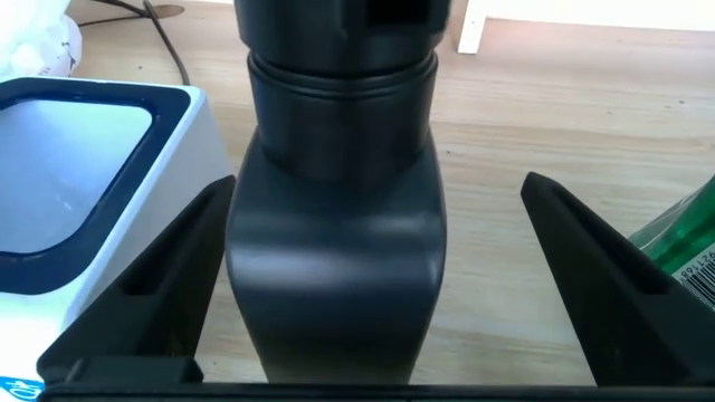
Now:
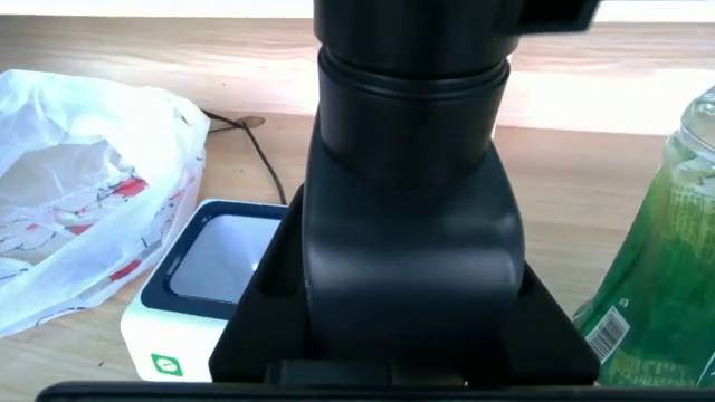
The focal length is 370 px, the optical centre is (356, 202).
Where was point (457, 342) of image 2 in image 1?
on the gripper
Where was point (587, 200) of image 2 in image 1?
[607, 100]
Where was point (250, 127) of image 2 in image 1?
[161, 17]
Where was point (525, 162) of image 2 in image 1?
[525, 55]
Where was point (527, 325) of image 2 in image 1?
on the gripper
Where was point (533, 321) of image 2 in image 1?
on the gripper
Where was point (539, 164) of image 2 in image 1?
[542, 58]
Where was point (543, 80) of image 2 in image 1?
out of view
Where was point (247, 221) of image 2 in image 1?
[67, 108]
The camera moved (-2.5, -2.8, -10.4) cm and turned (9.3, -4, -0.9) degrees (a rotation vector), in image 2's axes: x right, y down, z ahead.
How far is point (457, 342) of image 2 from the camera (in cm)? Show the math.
Same point in image 1: it moves with the camera, so can't triangulate
Estimated depth ≈ 7.1 cm
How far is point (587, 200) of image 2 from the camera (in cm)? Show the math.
Same point in image 1: (607, 100)
Lens distortion: small
Corrected for the turn = (607, 100) rotated by (-9.3, 4, 0.9) degrees = (639, 163)
Disparity in x = 639 - 587 = 52 px
Pixels from centre = 639 - 356 = 283 px
Depth = (focal length · move right - pixels from centre · move ahead) / disparity = (370 · (-2.5) - 283 · (-10.4)) / 52 = (-925 - (-2943.2)) / 52 = 2018.2 / 52 = 38.8 cm
